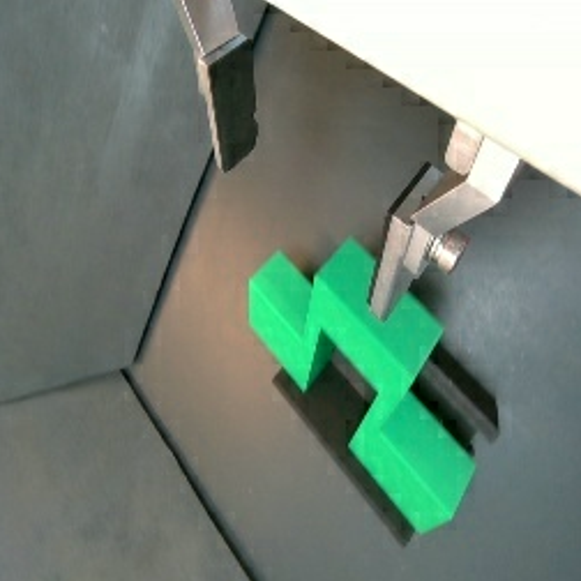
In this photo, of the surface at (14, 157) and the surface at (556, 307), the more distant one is the surface at (14, 157).
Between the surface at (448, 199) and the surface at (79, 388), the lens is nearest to the surface at (448, 199).
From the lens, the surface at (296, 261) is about 29.5 centimetres away.
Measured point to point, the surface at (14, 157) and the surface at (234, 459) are 27.5 centimetres apart.
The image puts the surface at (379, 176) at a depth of 26.0 centimetres.
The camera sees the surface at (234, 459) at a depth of 33.7 centimetres.
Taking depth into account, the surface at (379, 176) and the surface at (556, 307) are 12.6 centimetres apart.
